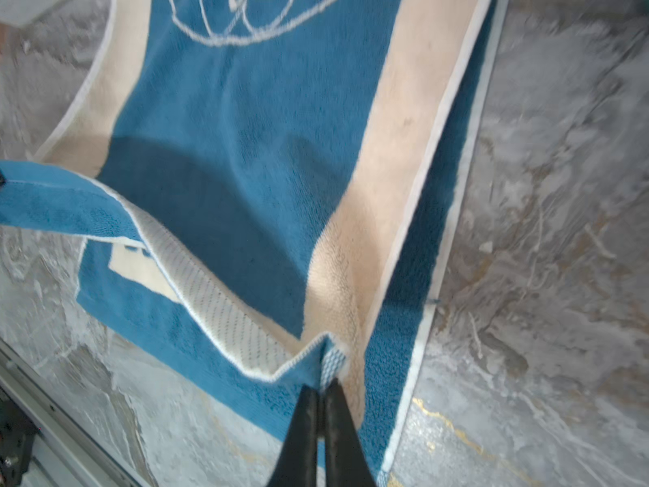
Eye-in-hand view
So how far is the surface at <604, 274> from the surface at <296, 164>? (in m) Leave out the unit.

0.165

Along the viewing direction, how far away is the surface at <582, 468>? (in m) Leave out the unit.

0.127

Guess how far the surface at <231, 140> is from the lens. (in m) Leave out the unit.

0.196

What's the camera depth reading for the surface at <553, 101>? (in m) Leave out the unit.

0.138

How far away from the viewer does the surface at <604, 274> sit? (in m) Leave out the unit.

0.127

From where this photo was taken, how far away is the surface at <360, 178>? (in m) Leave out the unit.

0.164

